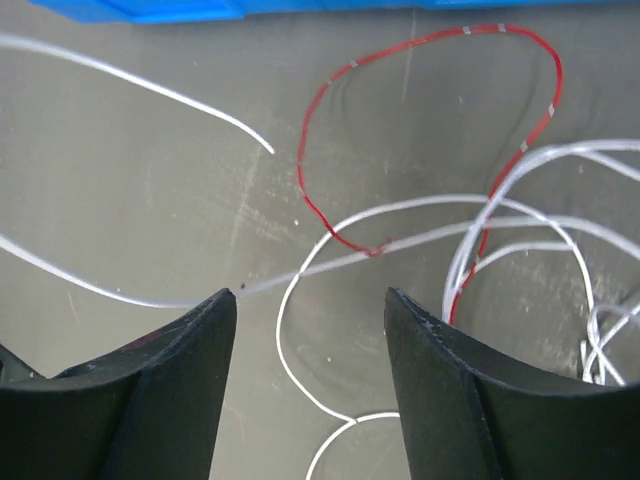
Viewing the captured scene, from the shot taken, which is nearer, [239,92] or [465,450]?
[465,450]

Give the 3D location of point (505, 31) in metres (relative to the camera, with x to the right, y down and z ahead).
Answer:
(0.077, -0.088, 0.160)

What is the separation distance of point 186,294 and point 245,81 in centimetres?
13.0

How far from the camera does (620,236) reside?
15.1 centimetres

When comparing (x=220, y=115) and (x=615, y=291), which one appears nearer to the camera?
(x=615, y=291)

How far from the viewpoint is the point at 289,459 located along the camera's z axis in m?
0.221

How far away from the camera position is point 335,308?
0.202m

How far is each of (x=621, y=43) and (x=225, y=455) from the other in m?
0.283

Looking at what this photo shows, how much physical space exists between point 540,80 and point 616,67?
25 mm

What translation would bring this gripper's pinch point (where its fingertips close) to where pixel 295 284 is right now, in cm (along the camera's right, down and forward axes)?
(-0.9, 0.2, 6.2)

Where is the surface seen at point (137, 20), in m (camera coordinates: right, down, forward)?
(-0.096, -0.117, 0.203)

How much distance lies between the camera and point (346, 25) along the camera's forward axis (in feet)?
0.615

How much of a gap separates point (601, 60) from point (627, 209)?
5.8 centimetres

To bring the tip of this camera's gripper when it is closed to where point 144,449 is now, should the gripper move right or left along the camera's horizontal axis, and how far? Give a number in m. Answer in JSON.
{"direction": "left", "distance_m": 0.028}

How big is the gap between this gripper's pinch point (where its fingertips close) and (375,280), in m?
0.053

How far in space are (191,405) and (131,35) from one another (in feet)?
0.787

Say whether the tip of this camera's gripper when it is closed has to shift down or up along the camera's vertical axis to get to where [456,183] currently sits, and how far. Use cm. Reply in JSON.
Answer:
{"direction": "up", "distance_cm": 4.7}

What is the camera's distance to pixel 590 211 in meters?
0.154

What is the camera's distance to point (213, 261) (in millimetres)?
232

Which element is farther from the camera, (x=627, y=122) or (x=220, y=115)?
(x=220, y=115)

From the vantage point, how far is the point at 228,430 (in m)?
0.237

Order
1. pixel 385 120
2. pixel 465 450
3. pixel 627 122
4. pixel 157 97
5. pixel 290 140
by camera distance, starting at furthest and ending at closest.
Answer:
1. pixel 157 97
2. pixel 290 140
3. pixel 385 120
4. pixel 627 122
5. pixel 465 450

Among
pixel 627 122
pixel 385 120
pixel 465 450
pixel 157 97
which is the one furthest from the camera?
pixel 157 97

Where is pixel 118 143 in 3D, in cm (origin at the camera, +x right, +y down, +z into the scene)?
(-13.2, -6.5, 25.5)

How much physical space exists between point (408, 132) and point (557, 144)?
0.200 feet

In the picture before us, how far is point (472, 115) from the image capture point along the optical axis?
0.169 m

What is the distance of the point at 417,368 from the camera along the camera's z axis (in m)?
0.105
